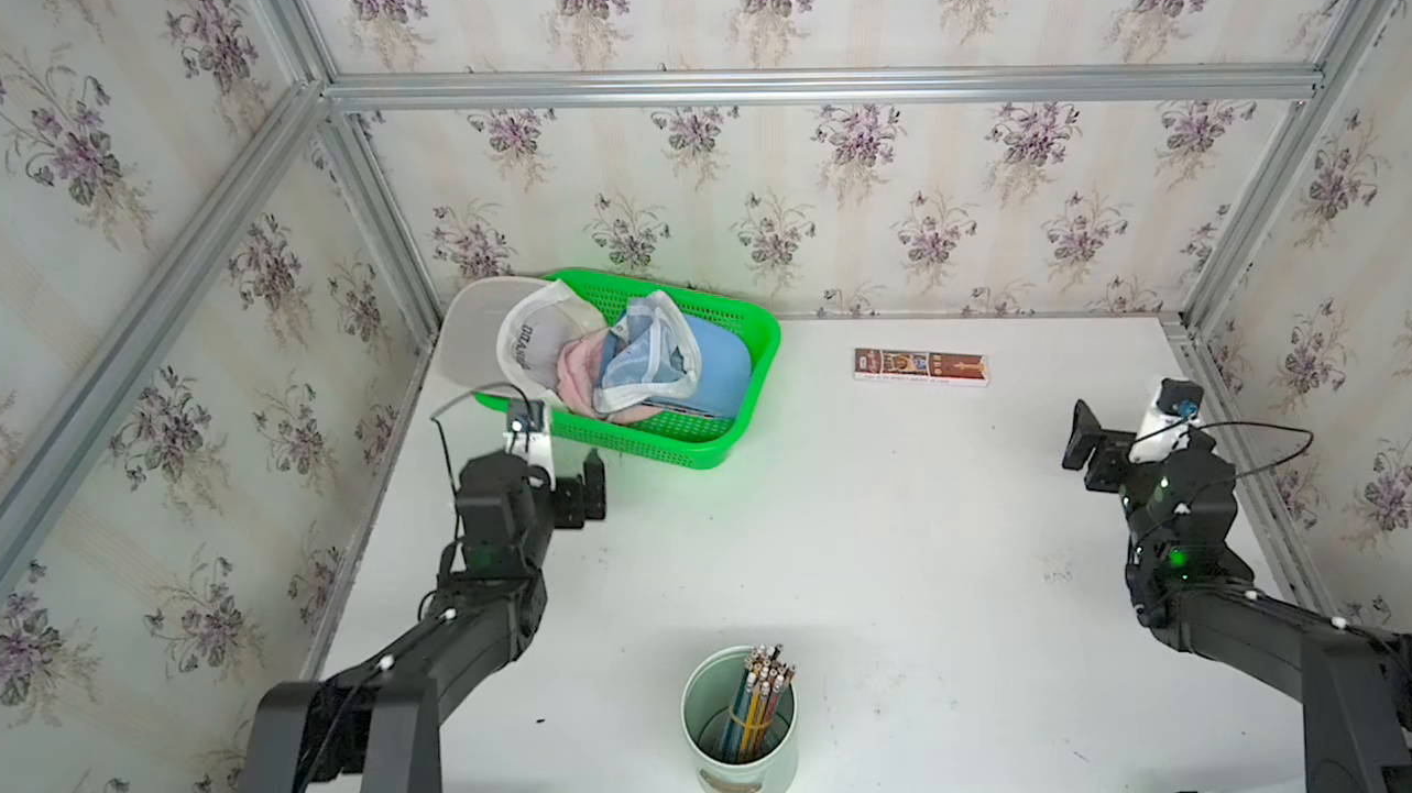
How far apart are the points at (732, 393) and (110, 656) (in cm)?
67.2
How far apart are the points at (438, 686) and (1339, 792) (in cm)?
54.1
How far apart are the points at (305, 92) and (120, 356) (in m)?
0.405
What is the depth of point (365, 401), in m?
1.094
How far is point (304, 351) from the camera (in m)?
0.953
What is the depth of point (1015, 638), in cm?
91.5
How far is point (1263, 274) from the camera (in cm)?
113.1
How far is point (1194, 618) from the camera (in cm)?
65.0
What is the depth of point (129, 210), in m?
0.704
